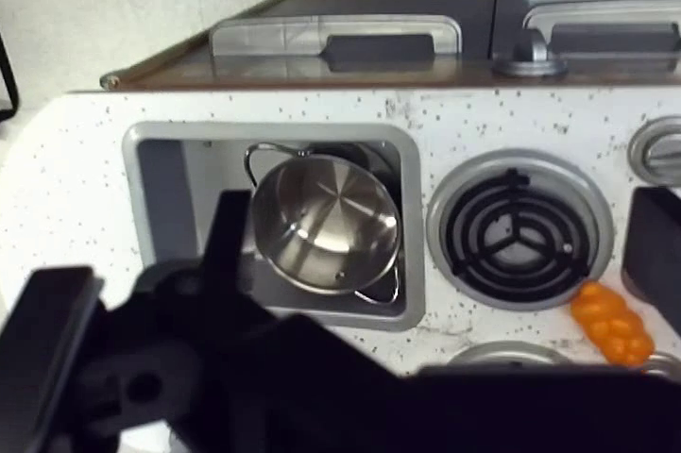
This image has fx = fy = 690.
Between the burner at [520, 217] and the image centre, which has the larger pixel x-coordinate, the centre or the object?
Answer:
the object
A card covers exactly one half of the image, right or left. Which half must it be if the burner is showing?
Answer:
left
